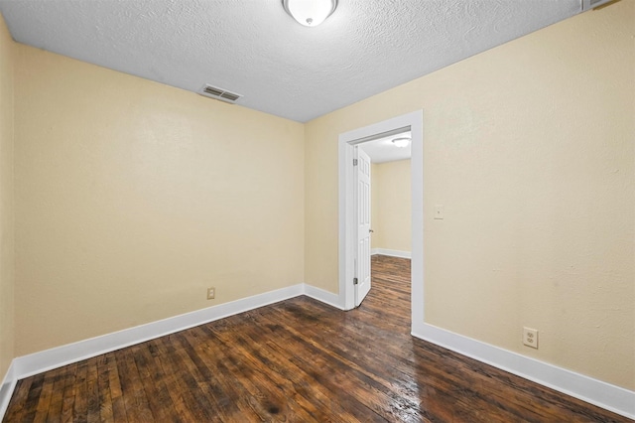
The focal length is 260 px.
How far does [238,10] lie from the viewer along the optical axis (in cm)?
154

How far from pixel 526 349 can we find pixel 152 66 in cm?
360

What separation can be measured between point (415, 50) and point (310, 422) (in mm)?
2572

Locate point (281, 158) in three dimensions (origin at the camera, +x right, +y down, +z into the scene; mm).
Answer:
(-481, -705, 3398)

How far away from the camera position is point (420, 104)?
93.1 inches

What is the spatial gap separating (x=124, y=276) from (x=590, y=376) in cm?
348

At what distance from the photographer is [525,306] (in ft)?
5.97

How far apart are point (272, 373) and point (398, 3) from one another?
2.55 meters

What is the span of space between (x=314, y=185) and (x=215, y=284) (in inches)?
67.8

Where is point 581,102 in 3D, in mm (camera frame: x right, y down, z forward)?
(1664, -684, 1610)

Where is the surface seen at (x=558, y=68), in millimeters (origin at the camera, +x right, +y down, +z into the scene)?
(1589, -947, 1690)

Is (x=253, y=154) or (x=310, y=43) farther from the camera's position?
(x=253, y=154)

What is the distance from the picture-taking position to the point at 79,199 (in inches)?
81.1

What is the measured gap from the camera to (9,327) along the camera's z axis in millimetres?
1721

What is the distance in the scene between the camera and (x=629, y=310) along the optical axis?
4.84 ft

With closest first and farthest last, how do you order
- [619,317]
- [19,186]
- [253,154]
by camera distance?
[619,317]
[19,186]
[253,154]

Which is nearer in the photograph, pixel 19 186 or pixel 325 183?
pixel 19 186

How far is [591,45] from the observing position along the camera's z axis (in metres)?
1.58

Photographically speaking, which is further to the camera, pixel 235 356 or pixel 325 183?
pixel 325 183

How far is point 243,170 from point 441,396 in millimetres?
2749

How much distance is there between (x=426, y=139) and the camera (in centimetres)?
233

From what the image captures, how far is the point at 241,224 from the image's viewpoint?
304 cm

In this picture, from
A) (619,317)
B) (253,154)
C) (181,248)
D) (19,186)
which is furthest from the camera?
(253,154)
